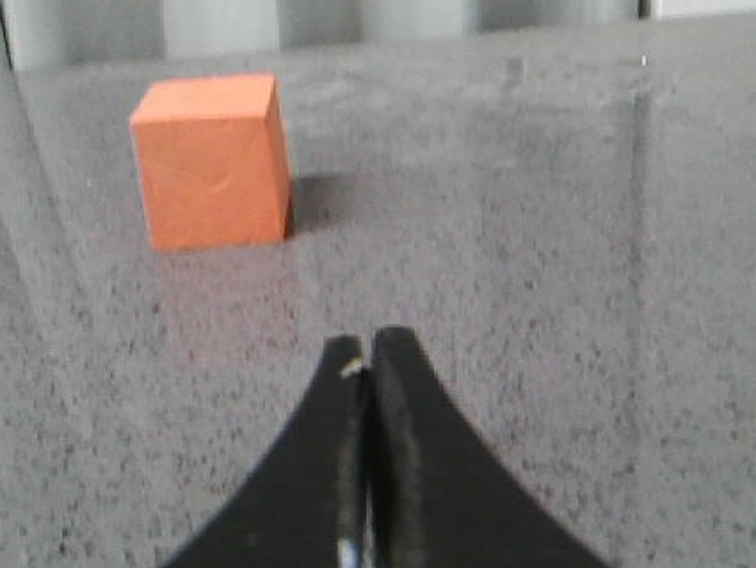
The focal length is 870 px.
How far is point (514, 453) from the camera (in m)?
0.257
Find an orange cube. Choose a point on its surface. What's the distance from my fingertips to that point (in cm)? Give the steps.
Where the fingertips would meet: pixel (388, 399), depth ≈ 11.7 cm
Orange cube: pixel (207, 134), depth ≈ 38.0 cm
Forward = object depth - fingertip depth = 38.0 - 11.7 = 26.3 cm
Right of the fingertips ≈ -7.2 cm
Down from the fingertips ≈ -4.3 cm
Distance = sqrt(forward^2 + right^2 + down^2) = sqrt(26.3^2 + (-7.2)^2 + (-4.3)^2) = 27.6 cm
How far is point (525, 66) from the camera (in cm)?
63.5
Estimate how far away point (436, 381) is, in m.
0.097
